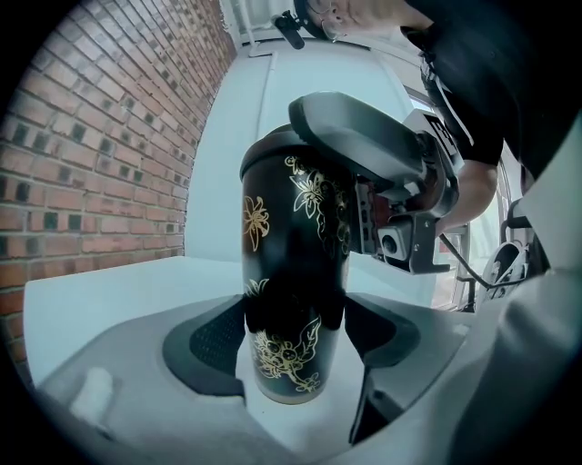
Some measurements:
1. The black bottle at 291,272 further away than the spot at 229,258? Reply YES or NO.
NO
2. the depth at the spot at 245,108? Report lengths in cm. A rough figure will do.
about 62 centimetres
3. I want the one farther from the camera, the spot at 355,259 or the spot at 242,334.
the spot at 355,259
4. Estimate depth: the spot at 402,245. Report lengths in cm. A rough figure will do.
about 9 centimetres
